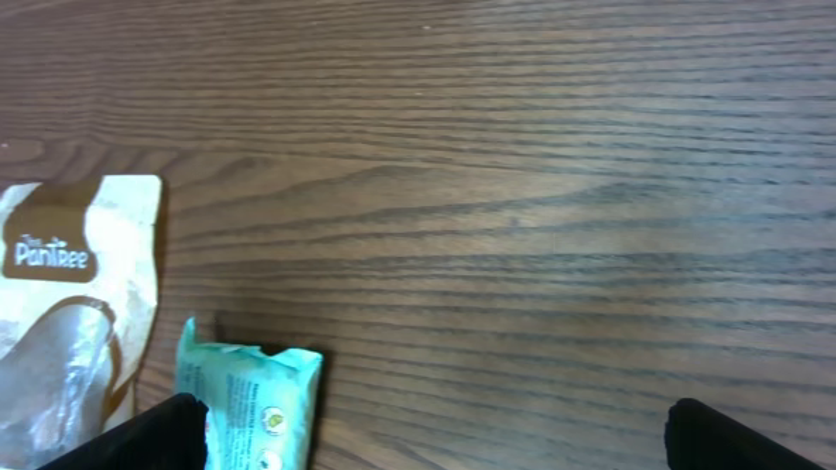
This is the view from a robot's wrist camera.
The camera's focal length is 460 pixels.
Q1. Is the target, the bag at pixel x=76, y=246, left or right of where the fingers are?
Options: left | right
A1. left

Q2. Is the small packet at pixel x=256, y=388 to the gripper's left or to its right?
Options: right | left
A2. left

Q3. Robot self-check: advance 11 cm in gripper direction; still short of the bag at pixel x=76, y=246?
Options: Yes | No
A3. Yes

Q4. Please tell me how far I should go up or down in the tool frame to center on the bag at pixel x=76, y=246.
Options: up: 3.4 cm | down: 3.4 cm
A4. down: 3.4 cm

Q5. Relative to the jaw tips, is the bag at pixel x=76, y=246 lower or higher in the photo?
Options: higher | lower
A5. higher

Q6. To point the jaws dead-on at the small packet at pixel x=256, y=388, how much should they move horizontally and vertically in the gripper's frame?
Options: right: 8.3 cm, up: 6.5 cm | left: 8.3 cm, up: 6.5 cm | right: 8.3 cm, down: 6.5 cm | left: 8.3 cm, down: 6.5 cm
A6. left: 8.3 cm, down: 6.5 cm

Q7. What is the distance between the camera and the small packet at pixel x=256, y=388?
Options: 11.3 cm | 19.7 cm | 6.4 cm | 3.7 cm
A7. 19.7 cm

